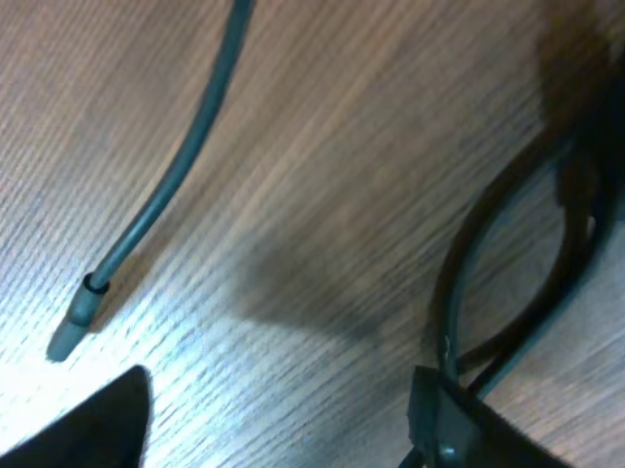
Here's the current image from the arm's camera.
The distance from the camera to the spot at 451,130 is ninety-nine millimetres.
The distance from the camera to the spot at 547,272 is one hundred two millimetres.
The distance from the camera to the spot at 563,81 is ninety-four millimetres.
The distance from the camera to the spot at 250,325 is one hundred fourteen millimetres.
